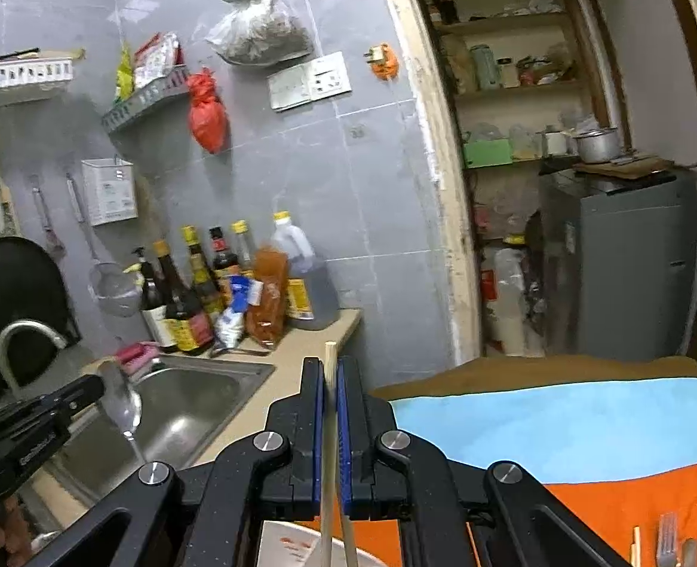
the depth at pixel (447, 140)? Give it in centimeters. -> 65.3 cm.
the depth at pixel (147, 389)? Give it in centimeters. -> 72.1 cm.
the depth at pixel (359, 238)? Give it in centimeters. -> 76.7 cm.
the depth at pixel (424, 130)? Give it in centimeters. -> 63.8 cm.
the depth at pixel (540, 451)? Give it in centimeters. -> 34.1 cm.
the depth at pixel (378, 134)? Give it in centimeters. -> 66.7 cm.
